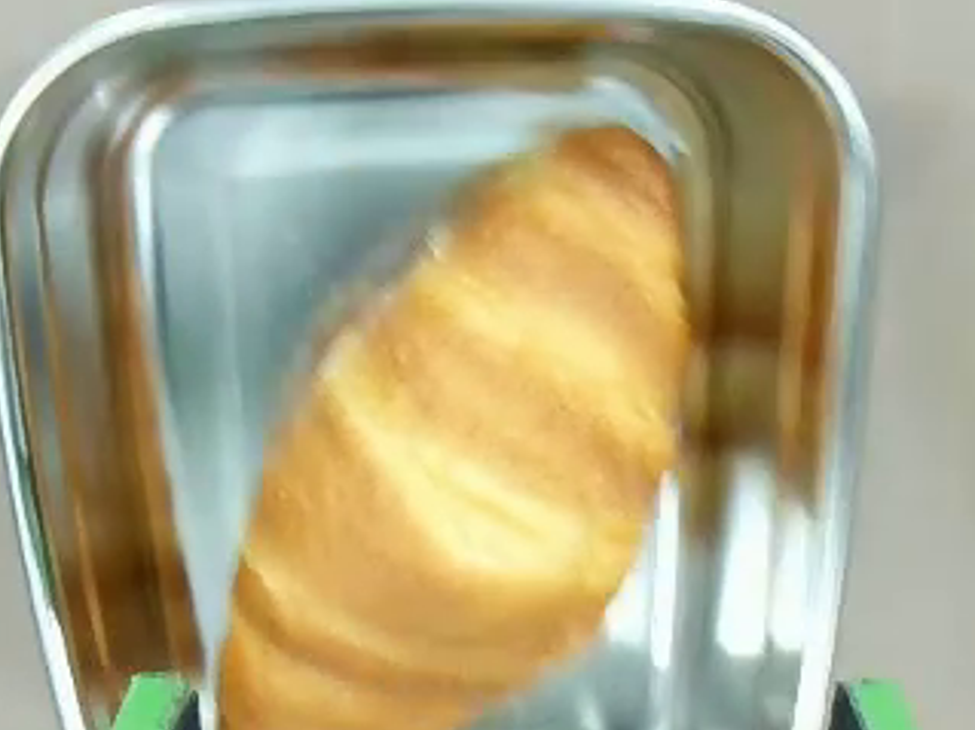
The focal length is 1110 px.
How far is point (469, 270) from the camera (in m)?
0.174
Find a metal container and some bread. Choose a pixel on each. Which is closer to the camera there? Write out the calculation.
Metal container: pixel (206, 172), depth ≈ 19.3 cm
Bread: pixel (478, 447), depth ≈ 16.9 cm
Comparison: 16.9 < 19.3
Closer: bread
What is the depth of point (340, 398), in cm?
17.6
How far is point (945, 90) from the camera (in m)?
0.208
